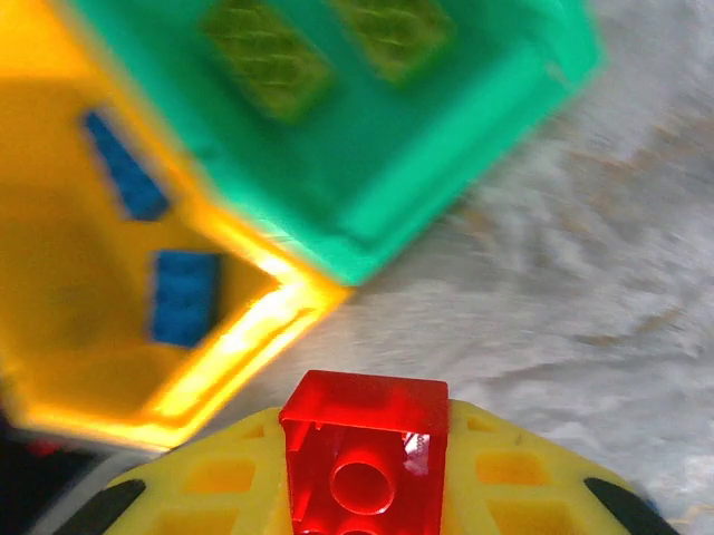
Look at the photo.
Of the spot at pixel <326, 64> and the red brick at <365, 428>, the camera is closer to the red brick at <365, 428>.
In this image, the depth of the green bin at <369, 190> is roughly 155 mm.
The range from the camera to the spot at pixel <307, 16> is 204 mm.
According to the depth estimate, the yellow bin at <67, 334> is 195 mm from the camera.
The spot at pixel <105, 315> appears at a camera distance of 218 mm.
